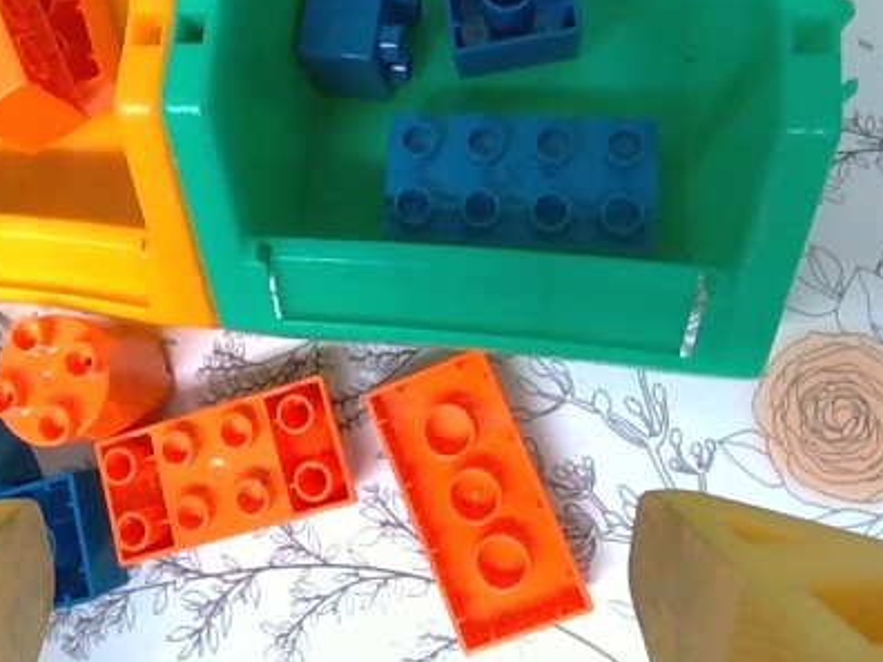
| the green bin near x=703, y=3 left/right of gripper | right |
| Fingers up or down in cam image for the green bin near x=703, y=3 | up |
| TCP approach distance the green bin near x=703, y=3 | 5.7 inches |
